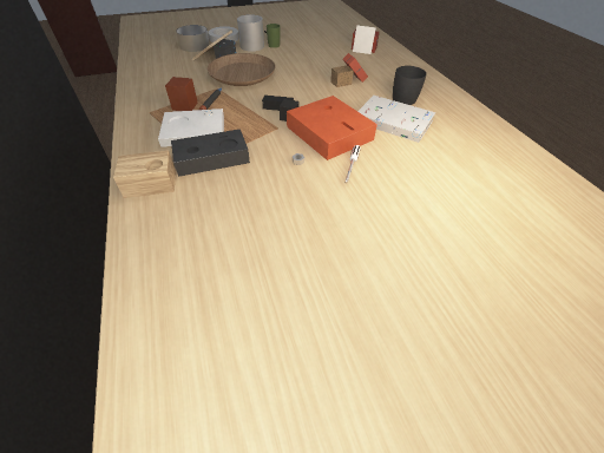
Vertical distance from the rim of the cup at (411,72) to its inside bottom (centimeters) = 7.1
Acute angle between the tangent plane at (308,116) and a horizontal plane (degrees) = 0
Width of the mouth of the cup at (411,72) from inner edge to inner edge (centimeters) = 8.1
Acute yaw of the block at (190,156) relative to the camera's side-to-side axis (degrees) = 19
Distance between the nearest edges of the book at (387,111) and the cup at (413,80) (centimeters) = 3.1
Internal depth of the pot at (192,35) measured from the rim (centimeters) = 5.1
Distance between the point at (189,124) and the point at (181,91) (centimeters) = 11.3
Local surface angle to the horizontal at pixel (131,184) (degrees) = 90
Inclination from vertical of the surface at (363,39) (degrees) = 16
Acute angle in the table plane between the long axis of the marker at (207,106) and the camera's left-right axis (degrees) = 76
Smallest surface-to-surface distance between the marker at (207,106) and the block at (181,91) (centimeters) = 2.4
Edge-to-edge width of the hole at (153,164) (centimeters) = 3.6
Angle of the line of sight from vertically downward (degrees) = 42
